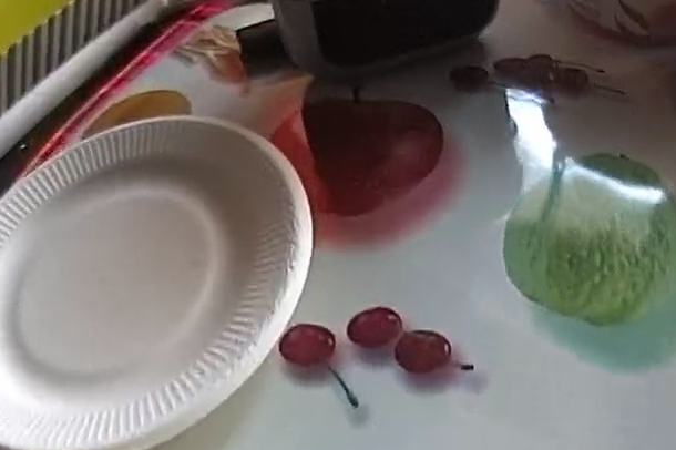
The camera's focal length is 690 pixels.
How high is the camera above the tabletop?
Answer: approximately 20.5 cm
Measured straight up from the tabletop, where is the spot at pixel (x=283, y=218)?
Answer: approximately 1.9 cm
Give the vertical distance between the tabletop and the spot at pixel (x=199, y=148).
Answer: approximately 1.8 cm
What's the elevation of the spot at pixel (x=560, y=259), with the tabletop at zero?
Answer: approximately 0.0 cm
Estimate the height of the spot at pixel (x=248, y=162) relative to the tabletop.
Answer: approximately 2.0 cm
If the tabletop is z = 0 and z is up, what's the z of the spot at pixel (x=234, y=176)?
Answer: approximately 1.6 cm
